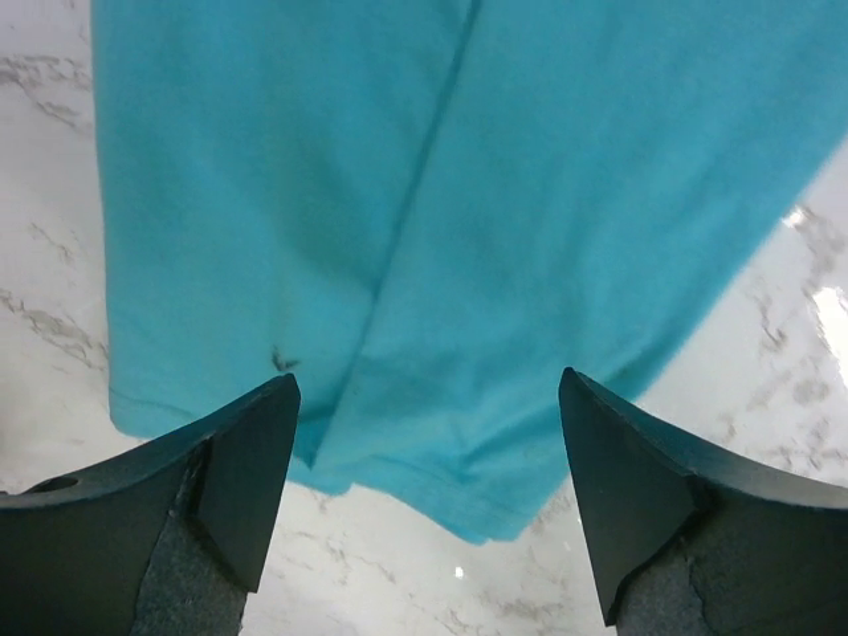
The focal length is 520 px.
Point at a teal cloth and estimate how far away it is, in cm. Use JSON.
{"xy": [422, 206], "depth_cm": 17.3}
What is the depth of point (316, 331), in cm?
20.7
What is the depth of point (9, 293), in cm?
21.4
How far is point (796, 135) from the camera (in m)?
0.149
